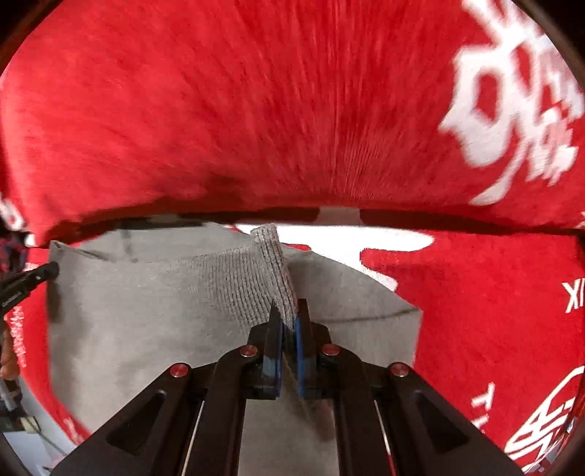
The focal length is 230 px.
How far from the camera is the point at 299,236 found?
0.22m

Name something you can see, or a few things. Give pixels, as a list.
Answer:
- red cloth [256,110]

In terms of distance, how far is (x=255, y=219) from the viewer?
0.23m
